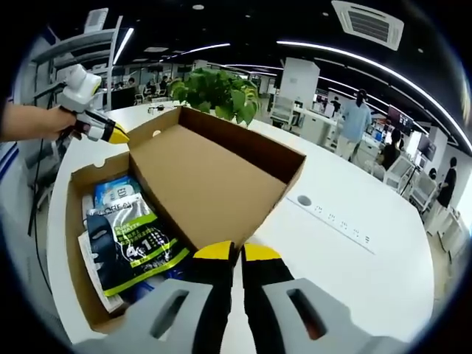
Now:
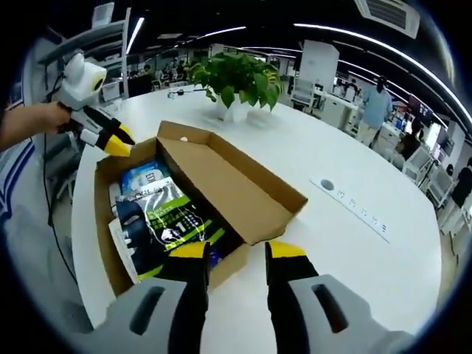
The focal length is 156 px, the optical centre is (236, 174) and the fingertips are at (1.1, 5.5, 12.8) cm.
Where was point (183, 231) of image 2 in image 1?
[148, 248]
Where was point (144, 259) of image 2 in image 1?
[110, 275]
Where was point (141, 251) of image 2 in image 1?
[107, 266]
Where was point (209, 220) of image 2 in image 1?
[174, 238]
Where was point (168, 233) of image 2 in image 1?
[133, 250]
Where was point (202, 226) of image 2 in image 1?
[167, 245]
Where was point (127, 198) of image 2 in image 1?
[97, 211]
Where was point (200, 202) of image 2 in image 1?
[166, 220]
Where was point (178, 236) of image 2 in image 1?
[143, 254]
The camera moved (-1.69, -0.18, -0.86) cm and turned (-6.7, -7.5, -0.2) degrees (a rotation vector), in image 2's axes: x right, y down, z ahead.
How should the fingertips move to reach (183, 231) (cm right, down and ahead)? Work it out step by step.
Match in image 1: (148, 248)
Lens distortion: too large to triangulate
Estimated depth ≈ 17.7 cm
Right of the camera ≈ -6.7 cm
Down from the camera ≈ 7.1 cm
Offset = (right, down, depth) - fingertips = (-6.7, 7.1, 17.7) - (1.1, 5.5, 12.8) = (-7.8, 1.6, 4.9) cm
Between the fingers? no
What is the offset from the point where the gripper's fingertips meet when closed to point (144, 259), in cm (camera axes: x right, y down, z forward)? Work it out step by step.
Match in image 1: (110, 275)
Lens distortion: too large to triangulate
Estimated depth ≈ 13.3 cm
Right of the camera ≈ -10.3 cm
Down from the camera ≈ 9.6 cm
Offset = (right, down, depth) - fingertips = (-10.3, 9.6, 13.3) - (1.1, 5.5, 12.8) = (-11.4, 4.1, 0.5) cm
Between the fingers? no
